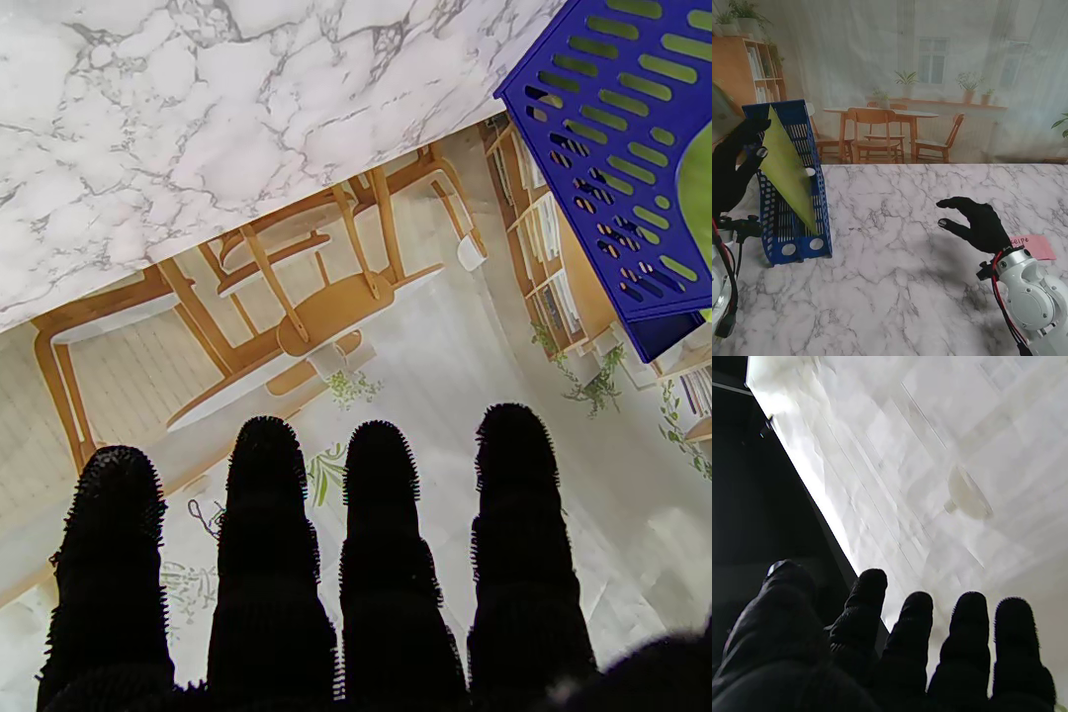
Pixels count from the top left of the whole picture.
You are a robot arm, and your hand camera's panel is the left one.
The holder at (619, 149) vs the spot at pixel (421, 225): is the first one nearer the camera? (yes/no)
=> yes
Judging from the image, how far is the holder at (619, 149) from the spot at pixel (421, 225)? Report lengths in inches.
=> It comes to 13.1 in.
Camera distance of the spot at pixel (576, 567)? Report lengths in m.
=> 0.724 m, roughly.
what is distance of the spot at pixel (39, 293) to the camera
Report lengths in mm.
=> About 377 mm from the camera.
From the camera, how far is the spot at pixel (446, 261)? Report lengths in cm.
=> Roughly 75.4 cm from the viewpoint.
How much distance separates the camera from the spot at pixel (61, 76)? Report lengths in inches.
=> Around 7.7 in.
